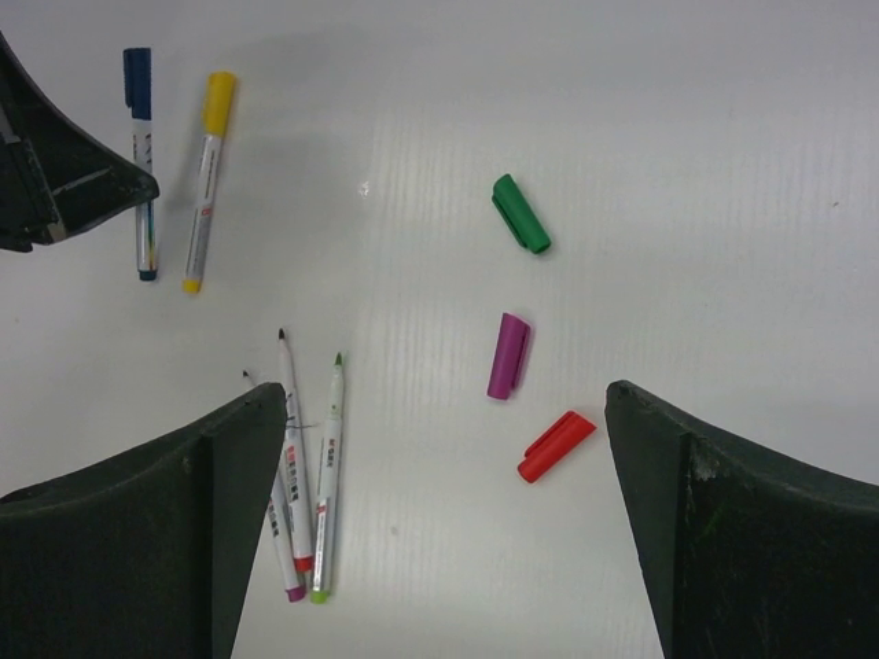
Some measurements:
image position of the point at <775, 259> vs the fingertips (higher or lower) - Higher.
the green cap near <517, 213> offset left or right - Right by 3.5 cm.
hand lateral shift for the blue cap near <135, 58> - Left by 18.0 cm.
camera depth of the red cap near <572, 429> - 24.8 cm.
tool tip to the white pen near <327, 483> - 16.6 cm.
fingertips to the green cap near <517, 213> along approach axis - 13.1 cm.
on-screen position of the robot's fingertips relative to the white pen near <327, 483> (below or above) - Above.
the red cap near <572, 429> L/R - Right.
